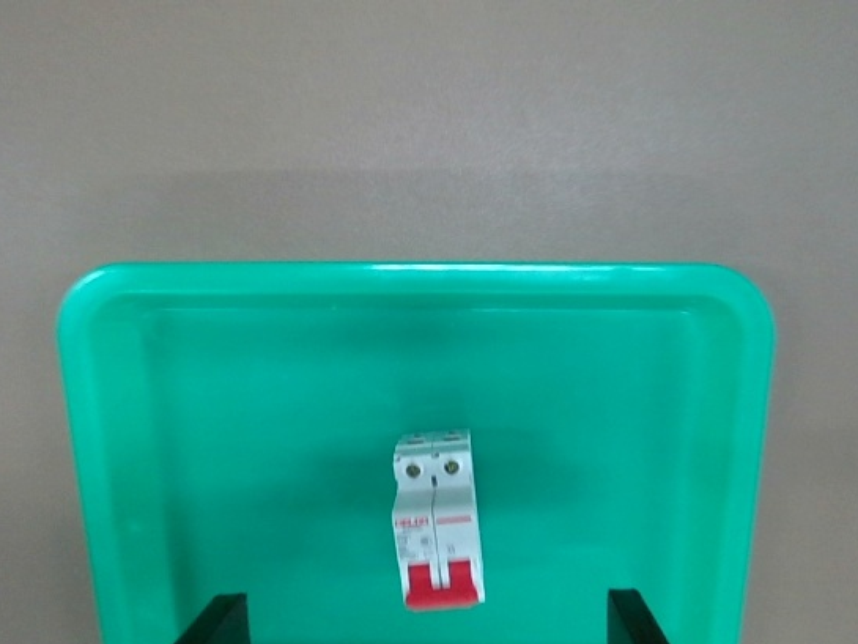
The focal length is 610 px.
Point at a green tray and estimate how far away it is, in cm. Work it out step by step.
Pixel: (241, 394)
Edge pixels: (84, 507), (754, 507)
Apparent size = 754 - 84 = 670 px
True size ≈ 33.4 cm
Distance from the camera = focal length · true size / apparent size = 610 · 33.4 / 670 = 30.4 cm
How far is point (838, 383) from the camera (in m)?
0.315
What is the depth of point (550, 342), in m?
0.311
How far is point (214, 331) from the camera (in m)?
0.309
